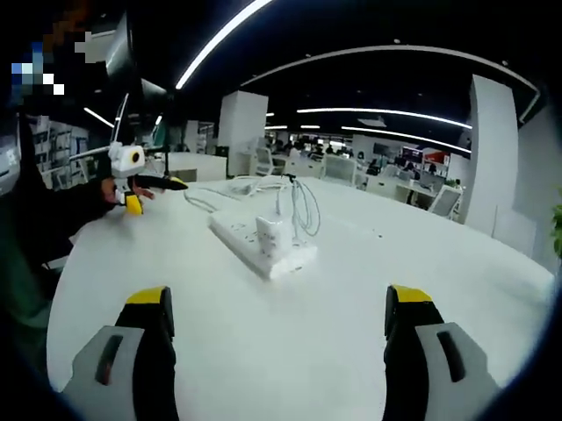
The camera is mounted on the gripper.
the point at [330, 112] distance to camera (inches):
183
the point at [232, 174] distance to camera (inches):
175
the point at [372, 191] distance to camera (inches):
84
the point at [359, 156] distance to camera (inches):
191
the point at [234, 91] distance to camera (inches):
165
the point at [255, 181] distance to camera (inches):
25
